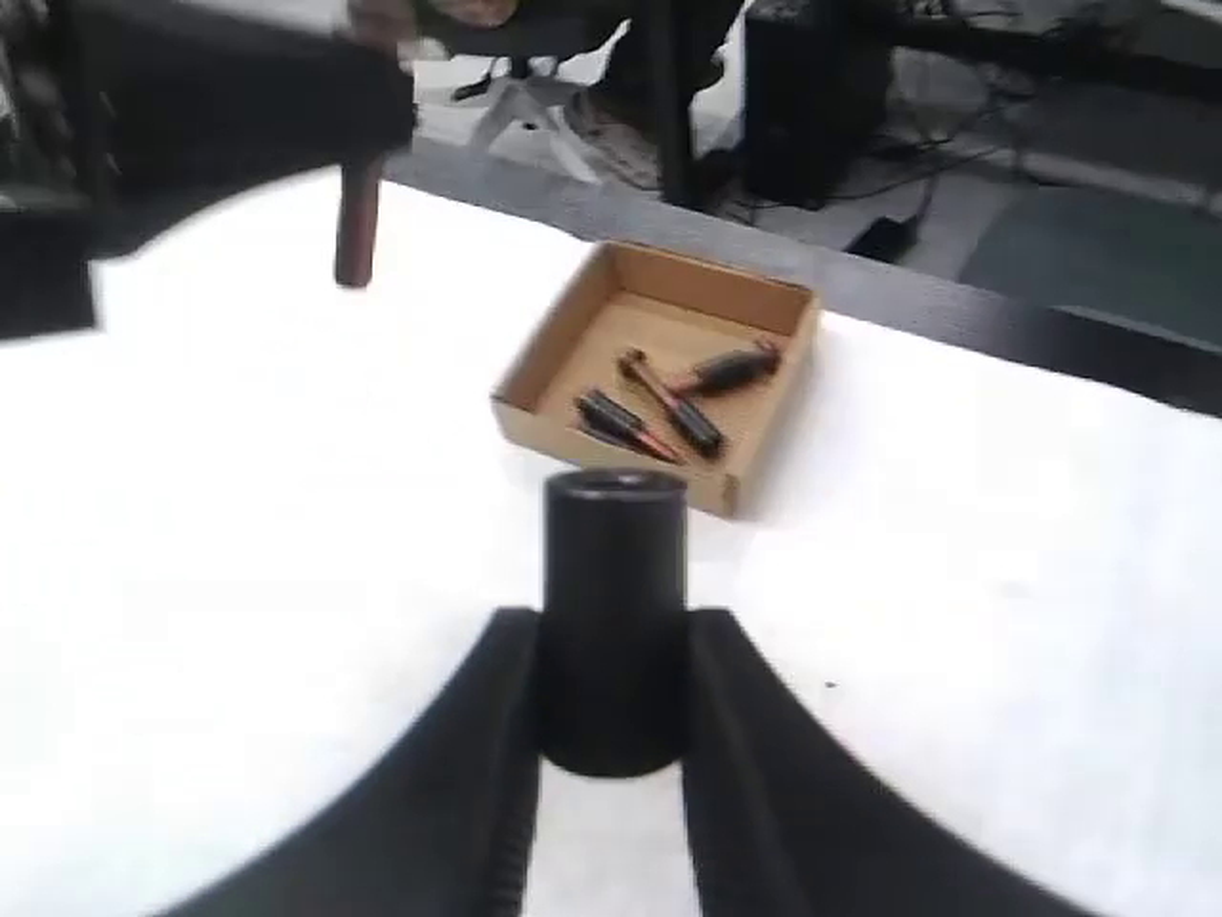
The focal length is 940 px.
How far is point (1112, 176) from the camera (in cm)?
183.7
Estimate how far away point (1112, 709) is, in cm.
43.2
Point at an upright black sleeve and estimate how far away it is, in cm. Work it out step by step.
Pixel: (611, 595)
Endpoints: (611, 470), (611, 776)
Apparent span = 776 − 470 = 306 px
Physical span ≈ 3.6 cm
Distance from the camera = focal length × physical span ÷ apparent span = 940 × 3.6 ÷ 306 = 11.1 cm
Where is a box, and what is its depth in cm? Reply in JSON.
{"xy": [615, 449], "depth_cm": 51.9}
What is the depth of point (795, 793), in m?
0.08
